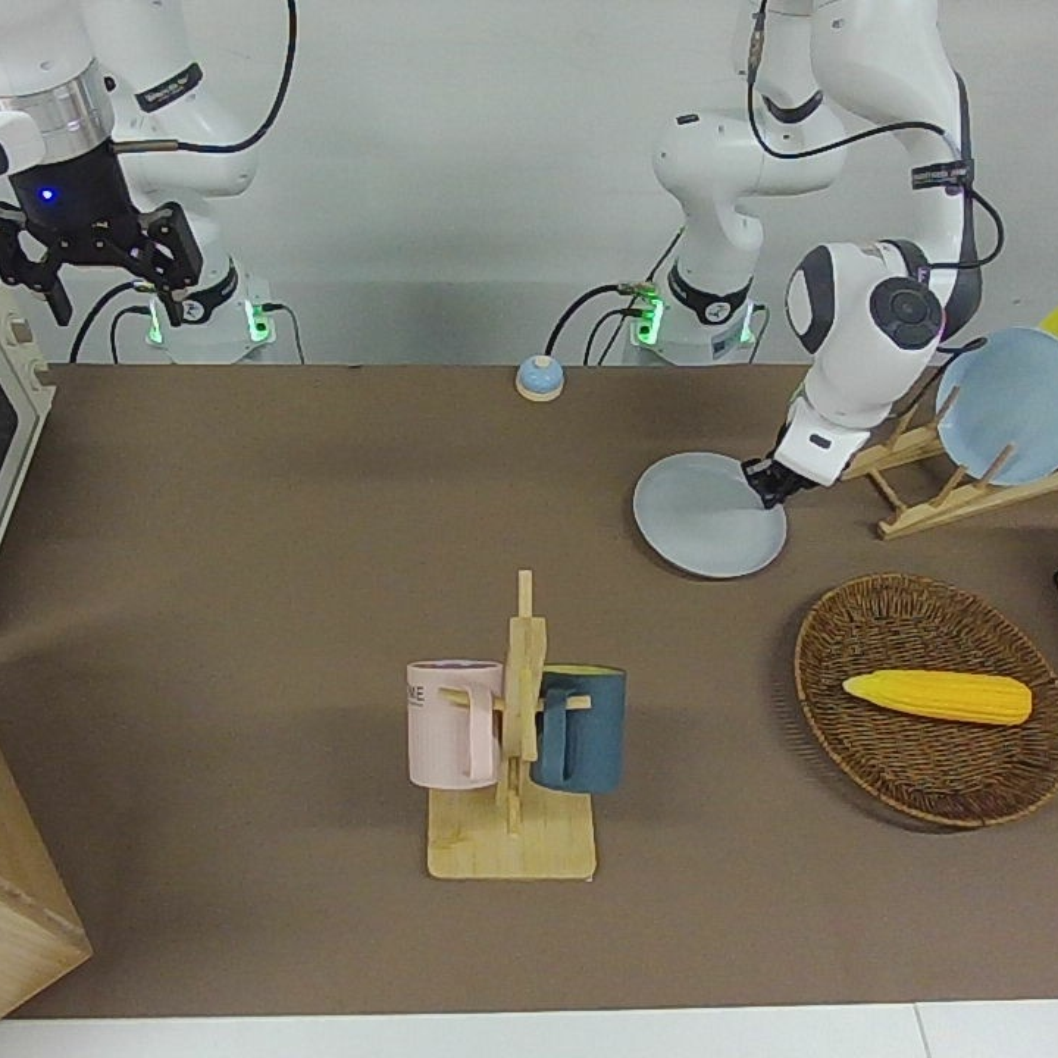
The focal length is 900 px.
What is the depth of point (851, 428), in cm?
90.2
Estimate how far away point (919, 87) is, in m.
0.830
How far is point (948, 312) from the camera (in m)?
0.883
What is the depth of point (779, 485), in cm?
105.5
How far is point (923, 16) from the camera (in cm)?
80.8
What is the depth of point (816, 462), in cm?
90.8
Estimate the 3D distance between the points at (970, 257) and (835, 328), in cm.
15.7
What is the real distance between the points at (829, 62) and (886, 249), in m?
0.182
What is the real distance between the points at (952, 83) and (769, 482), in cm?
44.1
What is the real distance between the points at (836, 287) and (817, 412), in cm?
12.3
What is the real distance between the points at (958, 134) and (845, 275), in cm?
17.1
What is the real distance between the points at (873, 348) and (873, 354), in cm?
0.6
